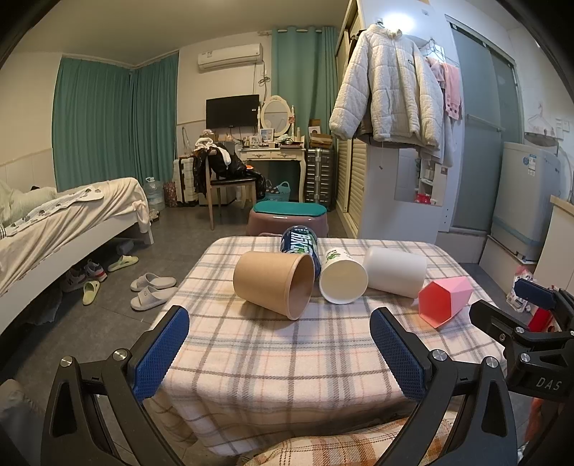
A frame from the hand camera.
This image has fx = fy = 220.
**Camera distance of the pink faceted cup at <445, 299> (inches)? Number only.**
9.0

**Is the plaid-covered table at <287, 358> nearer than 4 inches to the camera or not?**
no

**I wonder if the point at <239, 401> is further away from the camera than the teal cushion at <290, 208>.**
no

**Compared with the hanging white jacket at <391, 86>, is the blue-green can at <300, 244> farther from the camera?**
no

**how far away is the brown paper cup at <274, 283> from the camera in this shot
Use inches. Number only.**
10.2

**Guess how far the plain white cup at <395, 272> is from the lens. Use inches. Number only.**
11.9

